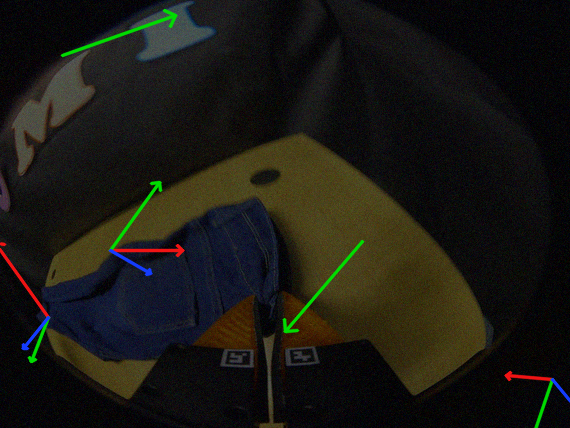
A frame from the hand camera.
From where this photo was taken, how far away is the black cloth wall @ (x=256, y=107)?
Estimated at 15.0 inches.
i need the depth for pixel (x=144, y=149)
About 12.2 inches.
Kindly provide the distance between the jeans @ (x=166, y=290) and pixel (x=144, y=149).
Straight line: 13.5 inches.
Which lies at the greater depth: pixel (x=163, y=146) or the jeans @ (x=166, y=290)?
Pixel (x=163, y=146) is further.
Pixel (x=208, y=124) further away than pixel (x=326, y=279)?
yes
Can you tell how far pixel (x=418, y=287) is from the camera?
Depth: 5.7 inches.
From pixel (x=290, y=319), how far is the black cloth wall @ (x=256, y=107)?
It comes to 18.1 inches.
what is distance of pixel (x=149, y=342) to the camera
Estimated at 4.6 inches.
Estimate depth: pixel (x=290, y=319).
I'd say 3.9 inches.
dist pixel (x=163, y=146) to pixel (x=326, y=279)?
16.5 inches
